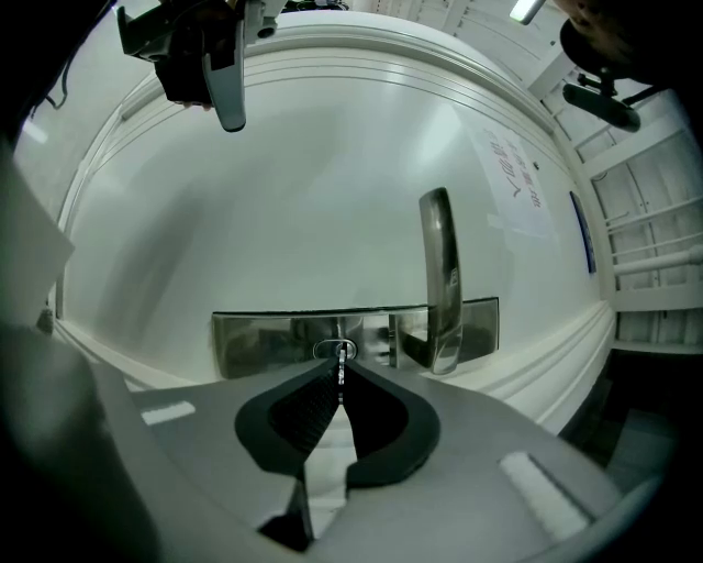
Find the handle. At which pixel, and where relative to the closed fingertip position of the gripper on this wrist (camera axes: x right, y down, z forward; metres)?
[439,275], offset (0.069, -0.054, 0.000)

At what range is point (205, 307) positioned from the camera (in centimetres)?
14.7

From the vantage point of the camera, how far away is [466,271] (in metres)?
0.179

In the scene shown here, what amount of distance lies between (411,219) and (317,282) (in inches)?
4.96

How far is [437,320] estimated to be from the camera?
10.5cm

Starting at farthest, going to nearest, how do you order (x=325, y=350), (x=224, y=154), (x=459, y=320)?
(x=224, y=154), (x=325, y=350), (x=459, y=320)

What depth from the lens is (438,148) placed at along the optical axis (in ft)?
0.646

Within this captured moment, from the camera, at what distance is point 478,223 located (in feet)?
0.617

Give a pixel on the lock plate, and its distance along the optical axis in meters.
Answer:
(264, 341), 0.139 meters

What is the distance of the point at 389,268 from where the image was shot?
170mm

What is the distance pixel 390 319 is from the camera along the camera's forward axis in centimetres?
15.0

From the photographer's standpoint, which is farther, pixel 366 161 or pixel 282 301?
pixel 366 161

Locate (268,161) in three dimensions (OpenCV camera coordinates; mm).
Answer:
(-103, -147, 172)

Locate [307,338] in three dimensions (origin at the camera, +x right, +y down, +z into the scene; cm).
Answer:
(-3.9, 5.5, 14.3)

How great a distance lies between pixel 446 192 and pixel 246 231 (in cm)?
19.2

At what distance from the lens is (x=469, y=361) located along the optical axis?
0.508ft

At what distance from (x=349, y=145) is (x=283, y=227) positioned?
13.9cm

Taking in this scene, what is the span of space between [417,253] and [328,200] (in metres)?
0.114

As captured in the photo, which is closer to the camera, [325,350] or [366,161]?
[325,350]

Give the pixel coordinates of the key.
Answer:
(341, 375)
